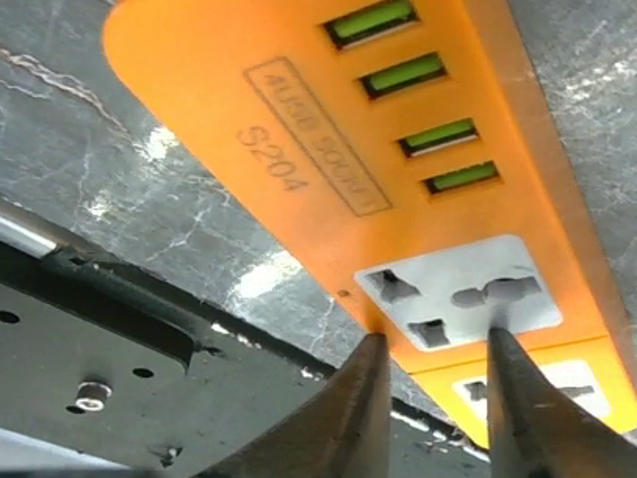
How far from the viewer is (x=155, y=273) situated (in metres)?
0.192

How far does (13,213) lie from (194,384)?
85mm

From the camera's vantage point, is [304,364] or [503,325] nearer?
[503,325]

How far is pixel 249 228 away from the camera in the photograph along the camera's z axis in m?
0.172

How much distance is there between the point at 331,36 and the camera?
9.2 centimetres

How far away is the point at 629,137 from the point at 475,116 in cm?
5.5

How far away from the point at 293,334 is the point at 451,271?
92 mm

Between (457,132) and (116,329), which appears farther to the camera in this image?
(116,329)

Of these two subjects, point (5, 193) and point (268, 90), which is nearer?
point (268, 90)

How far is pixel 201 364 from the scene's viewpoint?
227 millimetres

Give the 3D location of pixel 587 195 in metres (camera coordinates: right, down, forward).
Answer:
(0.062, -0.010, 0.148)

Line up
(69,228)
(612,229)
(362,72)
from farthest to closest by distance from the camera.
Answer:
(69,228), (612,229), (362,72)

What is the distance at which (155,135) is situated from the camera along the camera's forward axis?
0.496 feet

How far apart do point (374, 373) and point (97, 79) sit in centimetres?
7.9

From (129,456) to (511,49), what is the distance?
0.761ft

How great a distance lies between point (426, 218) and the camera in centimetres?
11.5

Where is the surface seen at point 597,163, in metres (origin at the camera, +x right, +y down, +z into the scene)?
(0.061, -0.017, 0.141)

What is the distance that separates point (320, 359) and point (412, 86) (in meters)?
0.141

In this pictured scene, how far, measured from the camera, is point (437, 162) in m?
0.105

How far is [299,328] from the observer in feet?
0.679

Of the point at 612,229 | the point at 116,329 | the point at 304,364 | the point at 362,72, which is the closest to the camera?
the point at 362,72

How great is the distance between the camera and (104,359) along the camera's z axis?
20.8cm

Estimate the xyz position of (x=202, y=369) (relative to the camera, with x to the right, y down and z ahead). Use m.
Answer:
(-0.036, 0.042, 0.229)
